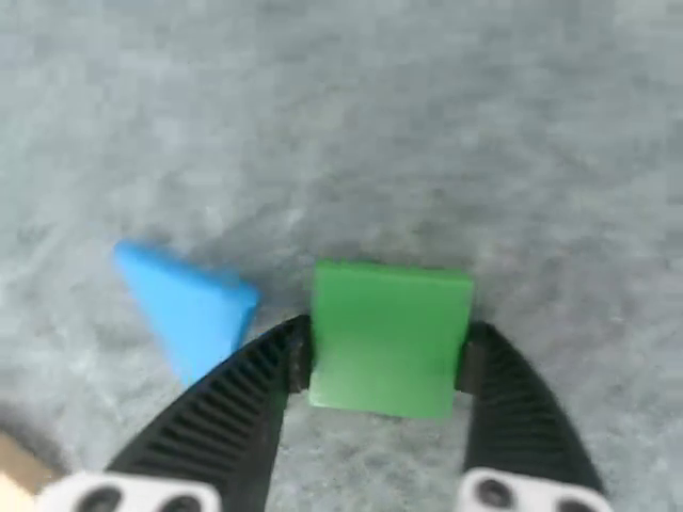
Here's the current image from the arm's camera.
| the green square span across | 0.03 metres. |
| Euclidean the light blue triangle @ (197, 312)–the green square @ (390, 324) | 0.05 metres. |
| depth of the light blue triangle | 0.11 metres. |
